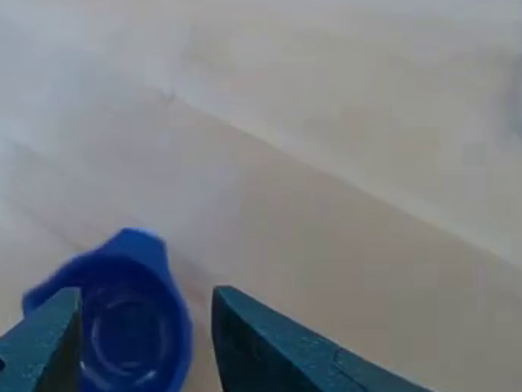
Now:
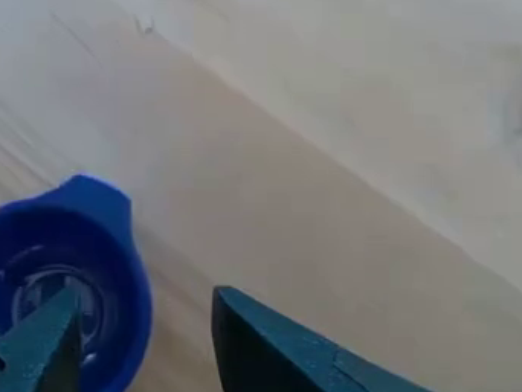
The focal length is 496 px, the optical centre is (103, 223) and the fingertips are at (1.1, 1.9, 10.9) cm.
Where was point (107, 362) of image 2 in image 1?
[164, 378]
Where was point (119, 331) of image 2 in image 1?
[170, 350]
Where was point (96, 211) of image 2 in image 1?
[140, 255]
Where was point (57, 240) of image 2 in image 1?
[116, 280]
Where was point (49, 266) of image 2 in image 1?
[115, 301]
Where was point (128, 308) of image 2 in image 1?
[176, 330]
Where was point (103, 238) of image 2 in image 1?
[149, 275]
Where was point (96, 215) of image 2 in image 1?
[140, 259]
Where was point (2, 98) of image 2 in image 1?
[65, 173]
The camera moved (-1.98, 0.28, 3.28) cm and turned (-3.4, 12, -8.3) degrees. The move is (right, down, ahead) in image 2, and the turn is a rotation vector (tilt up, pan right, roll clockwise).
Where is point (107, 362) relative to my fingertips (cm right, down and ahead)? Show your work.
In image 1: (164, 378)
Lens distortion: small
Corrected for the turn = (164, 378) rotated by (3.4, -12, 8.3) degrees = (39, 346)
Parallax in x = 39 - 107 = -68 px
Pixels from centre = 39 - 103 = -64 px
Depth = (focal length × move right - pixels from centre × move ahead) / parallax = (496 × (-1.98) - (-64) × 3.28) / (-68) = (-982.08 - (-209.92)) / (-68) = -772.16 / (-68) = 11.4 cm
Right of the camera = (x - centre x) × depth / focal length = (107 - 103) × 11.4 / 496 = 0.1 cm
Down from the camera = (y - centre y) × depth / focal length = (362 - 223) × 11.4 / 496 = 3.2 cm
From the fingertips = (right, down, depth) - fingertips = (0.1, 3.2, 11.4) - (1.1, 1.9, 10.9) = (-1.0, 1.3, 0.5) cm
Between the fingers? maybe
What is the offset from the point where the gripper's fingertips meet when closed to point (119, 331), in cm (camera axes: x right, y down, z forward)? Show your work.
In image 1: (170, 350)
Lens distortion: small
Corrected for the turn = (170, 350) rotated by (3.4, -12, 8.3) degrees = (49, 319)
Parallax in x = 49 - 119 = -70 px
Pixels from centre = 49 - 103 = -54 px
Depth = (focal length × move right - pixels from centre × move ahead) / parallax = (496 × (-1.98) - (-54) × 3.28) / (-70) = (-982.08 - (-177.12)) / (-70) = -804.96 / (-70) = 11.5 cm
Right of the camera = (x - centre x) × depth / focal length = (119 - 103) × 11.5 / 496 = 0.4 cm
Down from the camera = (y - centre y) × depth / focal length = (331 - 223) × 11.5 / 496 = 2.5 cm
From the fingertips = (right, down, depth) - fingertips = (0.4, 2.5, 11.5) - (1.1, 1.9, 10.9) = (-0.7, 0.6, 0.6) cm
Between the fingers? yes
